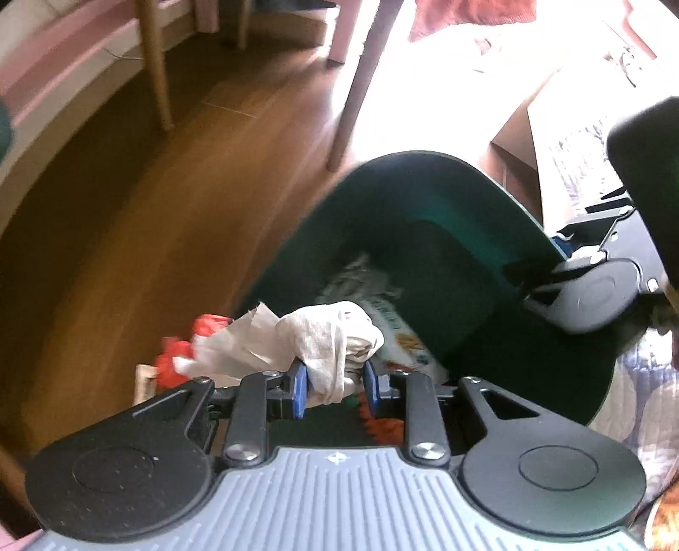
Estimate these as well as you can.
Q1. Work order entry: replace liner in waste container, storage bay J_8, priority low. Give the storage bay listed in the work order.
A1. J_8

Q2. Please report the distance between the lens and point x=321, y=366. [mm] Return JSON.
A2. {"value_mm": 125}

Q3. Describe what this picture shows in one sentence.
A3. A gripper holds a crumpled white wad over a dark green bin that stands on a wooden floor.

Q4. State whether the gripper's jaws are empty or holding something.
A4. Holding something

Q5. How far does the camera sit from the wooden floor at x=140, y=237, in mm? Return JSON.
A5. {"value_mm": 430}

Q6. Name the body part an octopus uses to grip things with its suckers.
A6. Its arms

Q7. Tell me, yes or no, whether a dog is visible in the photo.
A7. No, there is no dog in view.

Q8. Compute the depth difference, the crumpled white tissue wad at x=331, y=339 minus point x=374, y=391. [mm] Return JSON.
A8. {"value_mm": 24}

